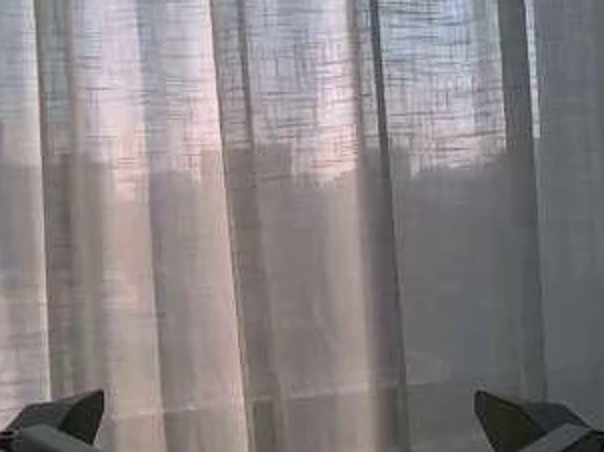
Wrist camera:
Operator: What depth would a depth sensor at the camera report for the curtains @ (225,101)?
Robot: 0.860 m
Operator: Let me know the depth of the surface at (101,155).
Robot: 0.851 m
Operator: For this image, determine the depth of the surface at (245,47).
Robot: 0.857 m
Operator: How distant is the surface at (101,155) from the surface at (403,443)?
Robot: 0.467 m
Operator: distance camera the surface at (279,103)
Robot: 0.875 m
Operator: Estimate the distance from the camera to the surface at (239,145).
Robot: 0.857 m
